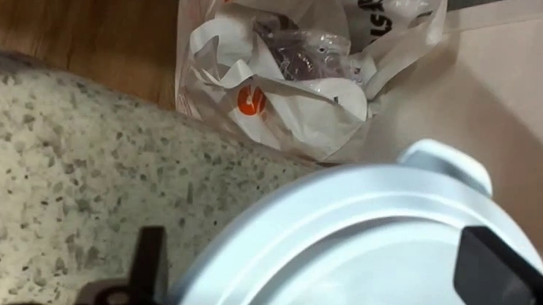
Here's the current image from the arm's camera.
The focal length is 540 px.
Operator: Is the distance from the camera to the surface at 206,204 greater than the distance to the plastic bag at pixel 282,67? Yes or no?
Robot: no
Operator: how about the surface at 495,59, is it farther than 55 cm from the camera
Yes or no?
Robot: yes
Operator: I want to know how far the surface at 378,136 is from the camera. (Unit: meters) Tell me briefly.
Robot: The depth of the surface at 378,136 is 1.032 m.
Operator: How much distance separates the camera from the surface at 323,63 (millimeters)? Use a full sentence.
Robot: The surface at 323,63 appears at a camera distance of 846 mm.
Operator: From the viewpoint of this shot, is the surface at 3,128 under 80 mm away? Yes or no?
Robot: no
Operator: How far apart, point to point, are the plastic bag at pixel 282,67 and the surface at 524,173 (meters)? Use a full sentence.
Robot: In the real scene, the plastic bag at pixel 282,67 and the surface at 524,173 are separated by 0.378 m, point to point.
